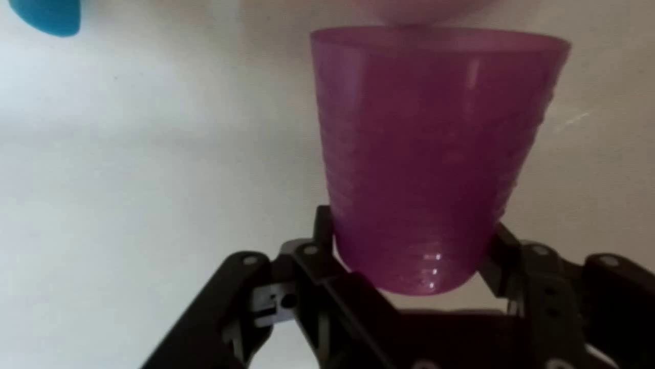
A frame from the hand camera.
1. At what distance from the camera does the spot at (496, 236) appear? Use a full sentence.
The estimated depth of the spot at (496, 236) from the camera is 13.5 centimetres.
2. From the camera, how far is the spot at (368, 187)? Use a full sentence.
Measured from the camera, the spot at (368, 187) is 11.1 centimetres away.
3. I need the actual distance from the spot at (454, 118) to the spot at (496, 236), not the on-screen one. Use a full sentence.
Measured in 3D, the distance from the spot at (454, 118) to the spot at (496, 236) is 6.3 centimetres.
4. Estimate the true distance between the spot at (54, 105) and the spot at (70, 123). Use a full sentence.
The spot at (54, 105) and the spot at (70, 123) are 1.1 centimetres apart.
